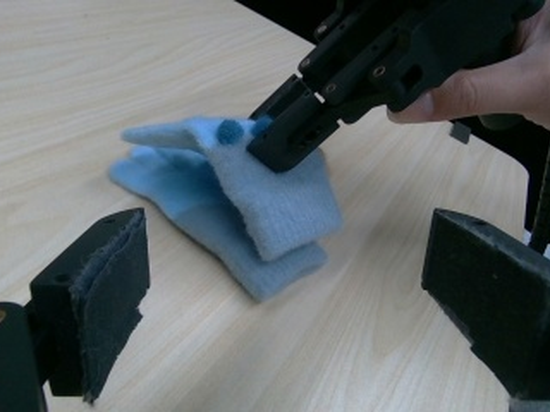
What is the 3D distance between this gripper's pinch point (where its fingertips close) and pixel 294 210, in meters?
0.069

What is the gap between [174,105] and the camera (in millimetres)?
292

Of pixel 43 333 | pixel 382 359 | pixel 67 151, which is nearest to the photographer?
pixel 43 333

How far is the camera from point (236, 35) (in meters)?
0.434

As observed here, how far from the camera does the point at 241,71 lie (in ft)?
1.223

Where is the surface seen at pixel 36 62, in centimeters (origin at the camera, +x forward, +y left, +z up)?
(27.2, 18.1, 10.9)

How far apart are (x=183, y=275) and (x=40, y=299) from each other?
0.422 ft

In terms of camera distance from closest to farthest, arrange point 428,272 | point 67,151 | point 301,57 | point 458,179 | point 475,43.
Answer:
point 428,272
point 475,43
point 67,151
point 458,179
point 301,57

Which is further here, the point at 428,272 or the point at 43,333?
the point at 428,272

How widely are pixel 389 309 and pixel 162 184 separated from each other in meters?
0.149

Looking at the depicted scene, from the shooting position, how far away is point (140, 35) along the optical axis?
35.6cm

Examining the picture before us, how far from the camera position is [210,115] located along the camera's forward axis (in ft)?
0.981

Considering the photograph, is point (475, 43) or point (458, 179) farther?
point (458, 179)

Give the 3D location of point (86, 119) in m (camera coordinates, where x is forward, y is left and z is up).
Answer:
(0.246, 0.128, 0.059)

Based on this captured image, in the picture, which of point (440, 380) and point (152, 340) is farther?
point (440, 380)

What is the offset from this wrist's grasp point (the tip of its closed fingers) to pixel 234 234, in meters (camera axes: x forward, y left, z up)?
(0.079, 0.024, -0.007)

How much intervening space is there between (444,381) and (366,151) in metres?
0.200

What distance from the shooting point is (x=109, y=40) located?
0.330 meters

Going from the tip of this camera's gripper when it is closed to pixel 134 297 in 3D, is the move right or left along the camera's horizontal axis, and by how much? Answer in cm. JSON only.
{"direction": "left", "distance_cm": 3.6}

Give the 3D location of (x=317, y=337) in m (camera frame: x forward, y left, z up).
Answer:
(0.189, -0.021, -0.066)

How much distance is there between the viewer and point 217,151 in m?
0.166

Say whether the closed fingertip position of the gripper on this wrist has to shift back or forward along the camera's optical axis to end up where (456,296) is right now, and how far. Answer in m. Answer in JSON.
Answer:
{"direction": "back", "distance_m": 0.027}

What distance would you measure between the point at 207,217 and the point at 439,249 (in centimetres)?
13.0

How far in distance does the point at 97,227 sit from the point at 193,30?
0.383 metres

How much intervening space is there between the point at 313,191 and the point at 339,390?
0.095m

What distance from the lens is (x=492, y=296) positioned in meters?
0.077

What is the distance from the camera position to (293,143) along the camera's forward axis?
0.560ft
